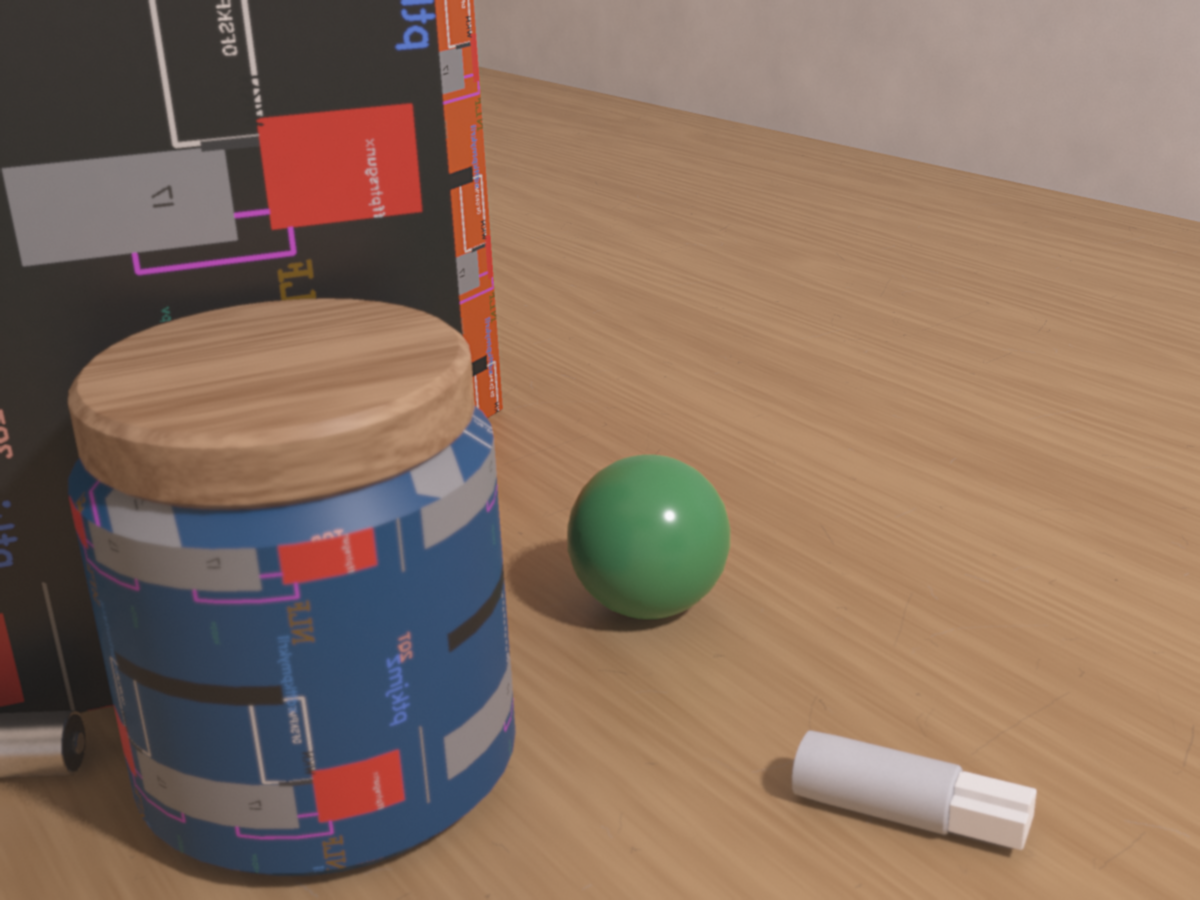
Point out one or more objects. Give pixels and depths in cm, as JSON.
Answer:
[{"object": "jar", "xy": [296, 580], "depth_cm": 25.1}, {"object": "plug", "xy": [911, 789], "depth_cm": 28.5}]

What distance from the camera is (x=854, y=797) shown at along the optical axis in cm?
29.1

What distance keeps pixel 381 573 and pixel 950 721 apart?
14.4cm

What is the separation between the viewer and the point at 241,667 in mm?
257

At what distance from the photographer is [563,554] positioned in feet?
1.328

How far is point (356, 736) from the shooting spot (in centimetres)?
26.7

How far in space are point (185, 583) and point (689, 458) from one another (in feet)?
0.772

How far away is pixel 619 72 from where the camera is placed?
1049 millimetres

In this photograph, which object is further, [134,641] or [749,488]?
[749,488]

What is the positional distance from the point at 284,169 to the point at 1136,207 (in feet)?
1.774

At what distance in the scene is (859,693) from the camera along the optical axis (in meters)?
0.336

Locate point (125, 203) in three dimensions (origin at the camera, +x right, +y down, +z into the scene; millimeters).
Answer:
(-101, -52, 298)

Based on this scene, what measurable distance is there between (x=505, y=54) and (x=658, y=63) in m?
0.210

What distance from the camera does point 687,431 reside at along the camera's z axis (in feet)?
1.580

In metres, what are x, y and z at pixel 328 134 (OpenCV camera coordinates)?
(-0.059, -0.069, 0.307)

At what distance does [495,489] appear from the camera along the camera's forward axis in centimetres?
28.8

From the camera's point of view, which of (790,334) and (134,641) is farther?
(790,334)

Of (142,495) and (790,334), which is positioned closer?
(142,495)
